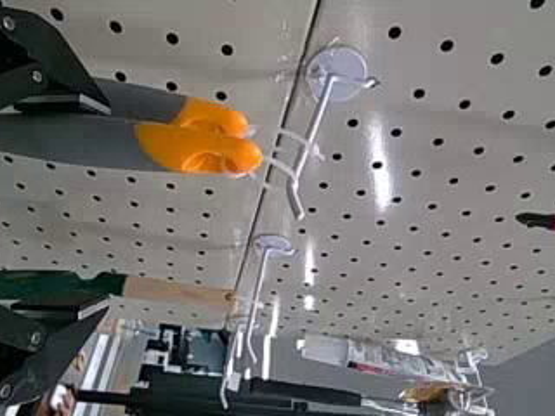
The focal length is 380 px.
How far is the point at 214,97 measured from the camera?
0.733 feet

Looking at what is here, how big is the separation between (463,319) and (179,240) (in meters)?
0.341

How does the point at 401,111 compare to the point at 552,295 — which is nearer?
the point at 401,111

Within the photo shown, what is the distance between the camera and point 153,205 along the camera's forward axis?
0.980ft

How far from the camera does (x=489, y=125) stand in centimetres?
23.2

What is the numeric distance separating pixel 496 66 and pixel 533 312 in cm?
33.7

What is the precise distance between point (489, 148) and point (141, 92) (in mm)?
215

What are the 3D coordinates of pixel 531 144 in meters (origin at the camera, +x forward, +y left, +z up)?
(0.242, -0.163, 0.041)

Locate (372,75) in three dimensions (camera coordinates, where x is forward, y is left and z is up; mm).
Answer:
(210, -53, 74)

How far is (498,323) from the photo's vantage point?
0.446 meters

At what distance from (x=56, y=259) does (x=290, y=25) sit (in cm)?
32.1

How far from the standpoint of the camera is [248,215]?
0.306 meters

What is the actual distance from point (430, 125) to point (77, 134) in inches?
7.79

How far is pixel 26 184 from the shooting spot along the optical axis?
0.284 meters

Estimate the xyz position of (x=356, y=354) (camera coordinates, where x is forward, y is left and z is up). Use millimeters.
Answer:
(505, -106, -197)

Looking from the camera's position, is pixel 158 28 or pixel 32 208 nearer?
pixel 158 28

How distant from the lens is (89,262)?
0.368m

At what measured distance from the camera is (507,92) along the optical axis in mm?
214

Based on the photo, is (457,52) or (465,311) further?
(465,311)

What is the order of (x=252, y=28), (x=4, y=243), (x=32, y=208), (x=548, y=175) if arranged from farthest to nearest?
(x=4, y=243) > (x=32, y=208) > (x=548, y=175) > (x=252, y=28)

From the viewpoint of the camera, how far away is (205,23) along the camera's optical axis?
7.49 inches

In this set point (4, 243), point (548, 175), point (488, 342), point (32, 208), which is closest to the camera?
point (548, 175)

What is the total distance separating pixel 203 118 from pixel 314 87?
0.289ft
